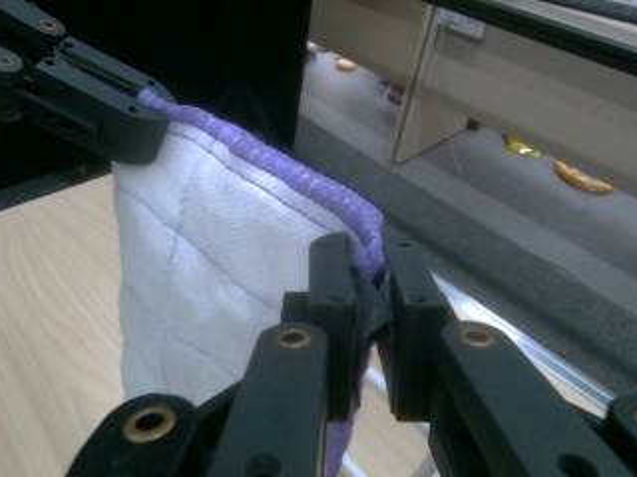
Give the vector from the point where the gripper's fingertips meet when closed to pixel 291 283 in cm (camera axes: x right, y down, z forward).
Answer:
(-1.6, 0.5, 0.4)

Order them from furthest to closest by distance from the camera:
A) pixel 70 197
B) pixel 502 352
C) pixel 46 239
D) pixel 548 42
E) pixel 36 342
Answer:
pixel 548 42, pixel 70 197, pixel 46 239, pixel 36 342, pixel 502 352

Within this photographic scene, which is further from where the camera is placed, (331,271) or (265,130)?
(265,130)

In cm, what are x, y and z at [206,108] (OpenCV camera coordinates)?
(-39.9, -46.3, 153.3)

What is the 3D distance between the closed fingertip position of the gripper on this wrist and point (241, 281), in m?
0.04

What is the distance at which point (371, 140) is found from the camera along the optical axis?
2.01m

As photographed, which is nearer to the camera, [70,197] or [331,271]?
[331,271]

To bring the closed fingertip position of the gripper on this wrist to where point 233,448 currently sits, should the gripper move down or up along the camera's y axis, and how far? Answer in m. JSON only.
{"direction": "down", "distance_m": 0.017}

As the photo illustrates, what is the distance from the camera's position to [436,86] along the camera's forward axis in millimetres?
1624

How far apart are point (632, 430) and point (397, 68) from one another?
1.79 m

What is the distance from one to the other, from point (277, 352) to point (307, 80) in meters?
2.52

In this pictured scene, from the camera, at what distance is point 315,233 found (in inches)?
4.27

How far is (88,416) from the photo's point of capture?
14.15 inches

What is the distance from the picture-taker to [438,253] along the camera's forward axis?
59.27 inches

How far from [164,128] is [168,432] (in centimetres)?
11.0

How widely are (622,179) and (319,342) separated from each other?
1.59 m

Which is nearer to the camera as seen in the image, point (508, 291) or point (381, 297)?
point (381, 297)

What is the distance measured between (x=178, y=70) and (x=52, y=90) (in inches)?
53.56

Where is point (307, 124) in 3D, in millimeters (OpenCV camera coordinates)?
(-52, -544, 2059)

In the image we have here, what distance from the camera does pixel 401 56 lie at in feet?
5.39

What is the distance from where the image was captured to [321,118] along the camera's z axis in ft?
6.94

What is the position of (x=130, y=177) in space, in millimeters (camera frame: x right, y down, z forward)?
(-69, -22, 158)

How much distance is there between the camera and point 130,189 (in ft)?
0.52

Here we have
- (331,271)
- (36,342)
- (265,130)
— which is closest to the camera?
(331,271)

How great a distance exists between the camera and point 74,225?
1.705 feet

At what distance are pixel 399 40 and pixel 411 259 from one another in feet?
5.66

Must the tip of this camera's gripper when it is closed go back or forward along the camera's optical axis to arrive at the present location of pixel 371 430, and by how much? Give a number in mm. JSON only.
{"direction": "forward", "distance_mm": 266}
